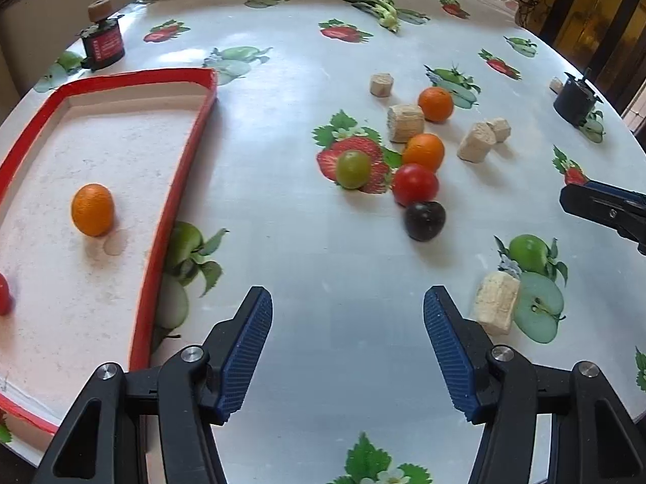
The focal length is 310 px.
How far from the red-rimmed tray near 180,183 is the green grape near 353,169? About 11.8 cm
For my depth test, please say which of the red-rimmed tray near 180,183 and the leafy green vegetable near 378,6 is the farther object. The leafy green vegetable
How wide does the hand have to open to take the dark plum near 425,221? About 2.8 cm
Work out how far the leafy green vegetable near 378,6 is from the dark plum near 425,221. About 43.6 cm
